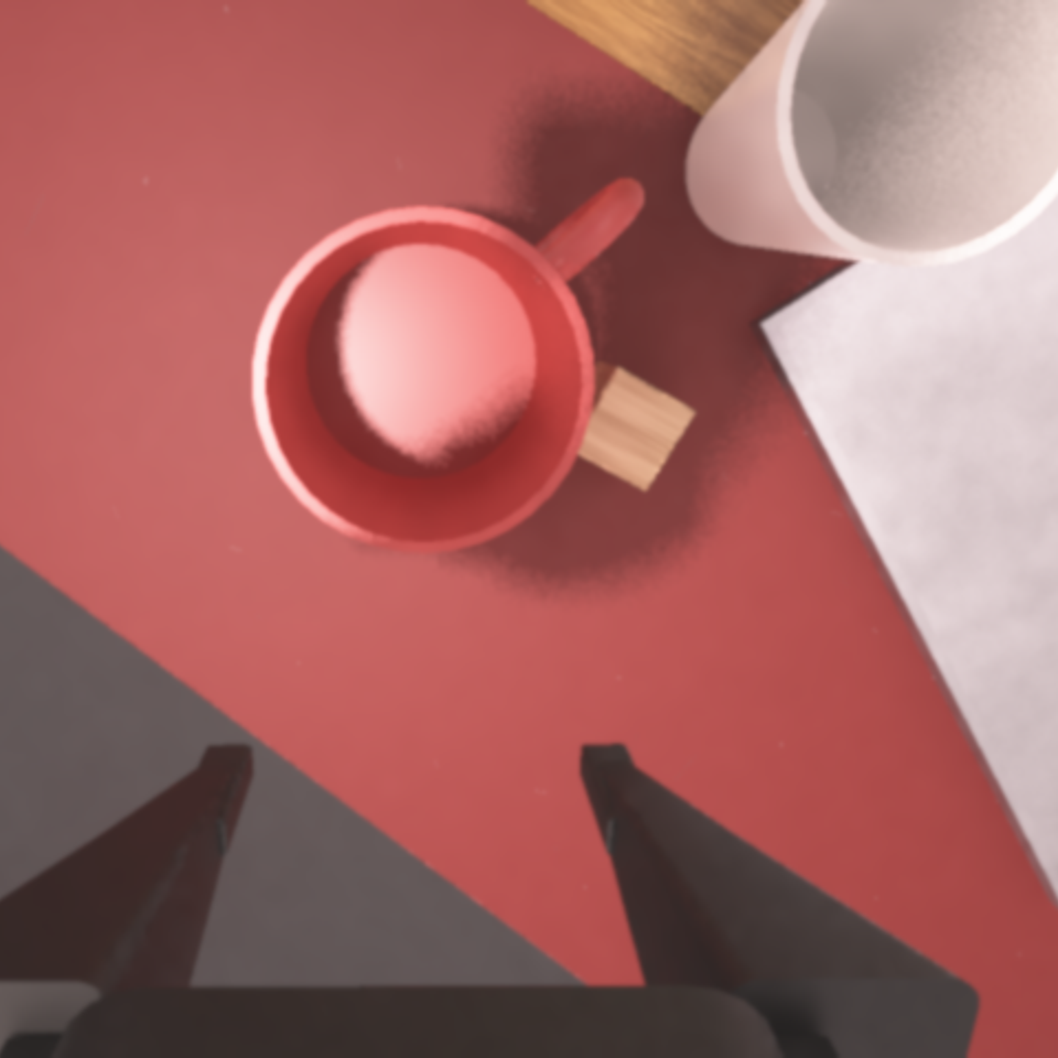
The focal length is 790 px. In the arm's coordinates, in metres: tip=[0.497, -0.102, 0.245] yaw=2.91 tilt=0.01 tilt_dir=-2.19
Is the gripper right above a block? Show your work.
Block: at (631, 426)
Spot straight below the gripper: (414, 529)
Offset right in the picture ≈ 0.071 m
Offset up in the picture ≈ 0.043 m
Picture right, in the arm's axes = (cos(yaw), sin(yaw)) = (cos(2.91), sin(2.91)) = (-0.973, 0.230)
Picture up, in the arm's axes = (-sin(yaw), cos(yaw)) = (-0.230, -0.973)
Move = offset right × picture right + offset up × picture up = 0.071 × (-0.973, 0.230) + 0.043 × (-0.230, -0.973) = (-0.079, -0.026) m
New position = tip + move = (0.497, -0.102) + (-0.079, -0.026) = (0.418, -0.128) m
Distance to move = √((-0.079)² + (-0.026)²) = 0.083 m
Lined up (within 0.02 m)? 0.083 ≥ 0.02, so no
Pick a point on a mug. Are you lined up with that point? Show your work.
Mug: at (433, 371)
Spot straight below the gripper: (414, 529)
Offset right in the picture ≈ 0.007 m
Offset up in the picture ≈ 0.059 m
Picture right, in the arm's axes = (cos(yaw), sin(yaw)) = (cos(2.91), sin(2.91)) = (-0.973, 0.230)
Picture up, in the arm's axes = (-sin(yaw), cos(yaw)) = (-0.230, -0.973)
Move = offset right × picture right + offset up × picture up = 0.007 × (-0.973, 0.230) + 0.059 × (-0.230, -0.973) = (-0.020, -0.056) m
New position = tip + move = (0.497, -0.102) + (-0.020, -0.056) = (0.477, -0.158) m
Distance to move = √((-0.020)² + (-0.056)²) = 0.059 m
Lined up (within 0.02 m)? 0.059 ≥ 0.02, so no
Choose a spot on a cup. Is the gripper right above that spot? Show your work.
Cup: at (902, 126)
Spot straight below the gripper: (414, 529)
Offset right in the picture ≈ 0.141 m
Offset up in the picture ≈ 0.132 m
Picture right, in the arm's axes = (cos(yaw), sin(yaw)) = (cos(2.91), sin(2.91)) = (-0.973, 0.230)
Picture up, in the arm's axes = (-sin(yaw), cos(yaw)) = (-0.230, -0.973)
Move = offset right × picture right + offset up × picture up = 0.141 × (-0.973, 0.230) + 0.132 × (-0.230, -0.973) = (-0.168, -0.096) m
New position = tip + move = (0.497, -0.102) + (-0.168, -0.096) = (0.329, -0.198) m
Distance to move = √((-0.168)² + (-0.096)²) = 0.193 m
Lined up (within 0.02 m)? 0.193 ≥ 0.02, so no
